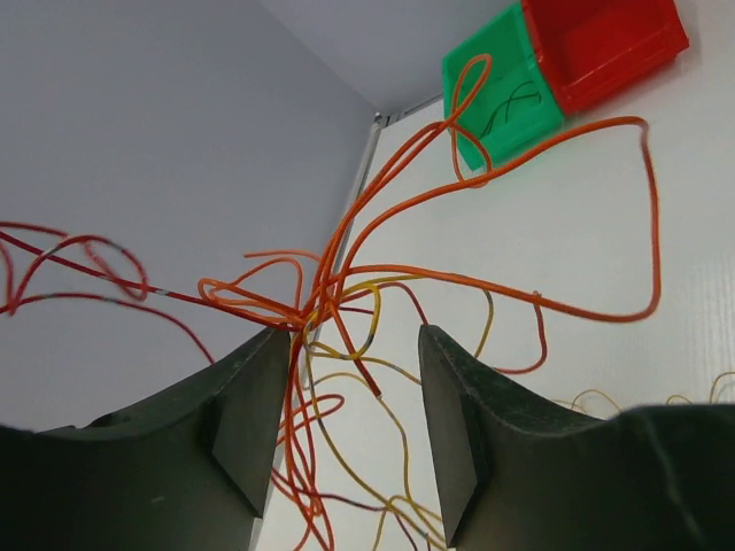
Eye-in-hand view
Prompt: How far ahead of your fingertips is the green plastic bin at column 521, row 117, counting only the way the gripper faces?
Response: around 38.0 centimeters

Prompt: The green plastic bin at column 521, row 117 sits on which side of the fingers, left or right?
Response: right

